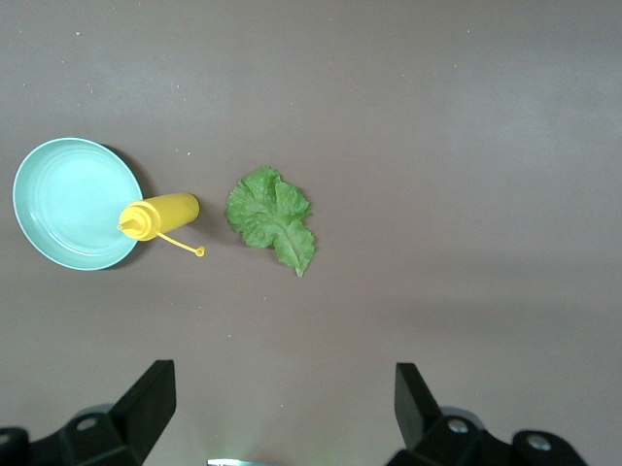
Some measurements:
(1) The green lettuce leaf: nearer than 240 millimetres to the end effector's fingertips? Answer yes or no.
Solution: no
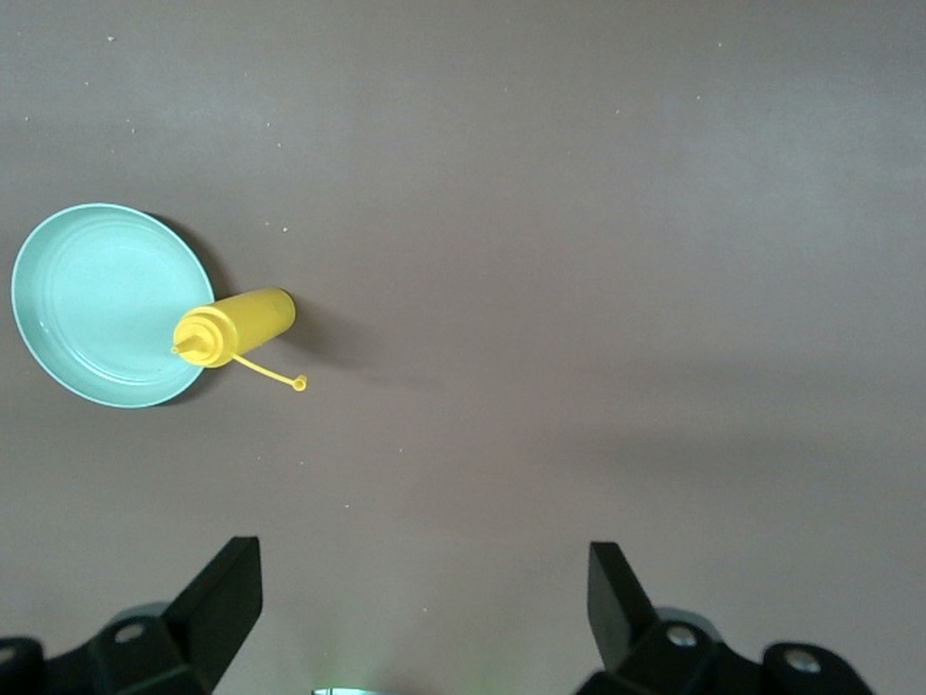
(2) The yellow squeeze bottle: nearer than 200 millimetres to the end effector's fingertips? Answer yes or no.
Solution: no
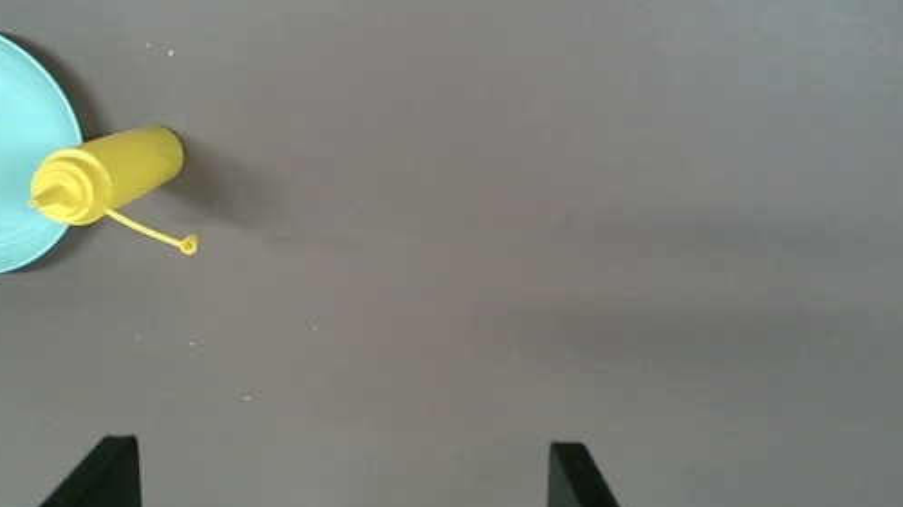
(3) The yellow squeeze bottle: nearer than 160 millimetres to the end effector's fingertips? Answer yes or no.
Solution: no
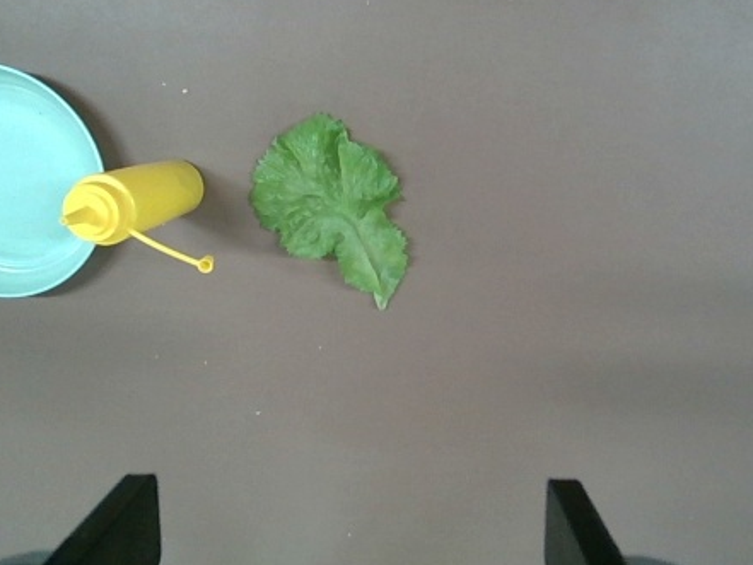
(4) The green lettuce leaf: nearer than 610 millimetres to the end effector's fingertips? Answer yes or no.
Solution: yes
